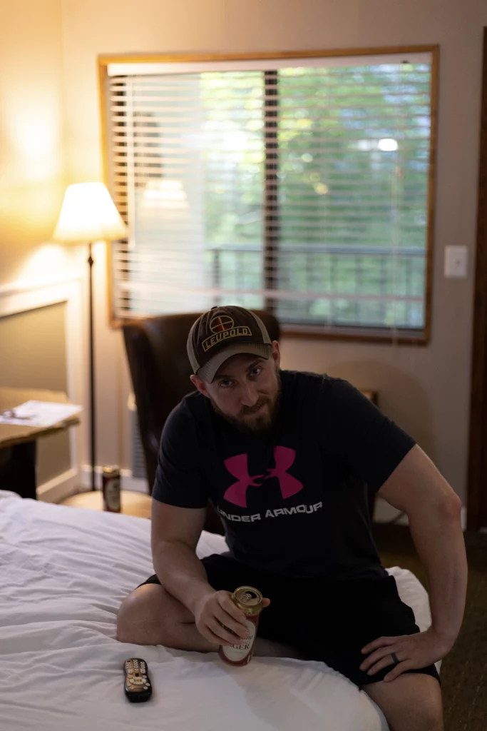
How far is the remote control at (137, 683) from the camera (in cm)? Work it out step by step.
Edge pixels: (136, 657), (138, 703)
Real size parallel to the image plane: about 8.3 cm
Size in the image = sqrt((138 - 136)^2 + (703 - 657)^2) = 46 px
Focal length: about 850 px
Depth = focal length * real size / size in the image = 850 * 8.3 / 46 = 153.4 cm
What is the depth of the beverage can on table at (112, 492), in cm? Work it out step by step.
Edge pixels: (110, 466), (112, 512)
Real size parallel to the image plane: about 17.8 cm
Size in the image = sqrt((112 - 110)^2 + (512 - 466)^2) = 46 px
Depth = focal length * real size / size in the image = 850 * 17.8 / 46 = 328.9 cm
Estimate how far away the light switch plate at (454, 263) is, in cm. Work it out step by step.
Edge pixels: (456, 245), (456, 278)
Real size parallel to the image plane: about 13.3 cm
Size in the image = 278 - 245 = 33 px
Depth = focal length * real size / size in the image = 850 * 13.3 / 33 = 342.6 cm
